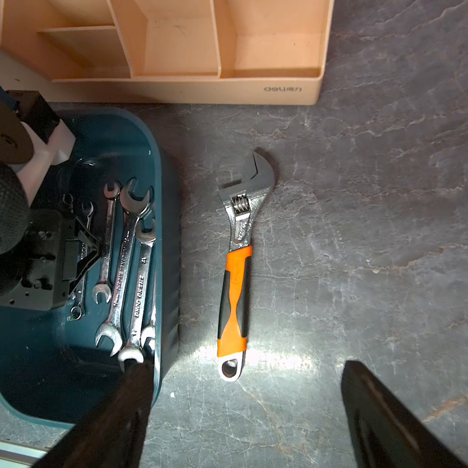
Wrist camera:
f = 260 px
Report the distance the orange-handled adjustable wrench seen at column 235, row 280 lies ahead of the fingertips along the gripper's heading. Approximately 5.5 inches
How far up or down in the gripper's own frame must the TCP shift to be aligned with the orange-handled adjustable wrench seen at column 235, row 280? Down: 2.5 inches
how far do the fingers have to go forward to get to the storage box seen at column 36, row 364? Approximately 4.6 inches
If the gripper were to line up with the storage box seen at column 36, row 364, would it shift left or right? Left
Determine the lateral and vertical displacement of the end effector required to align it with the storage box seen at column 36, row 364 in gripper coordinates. Left: 8.3 inches / down: 5.6 inches
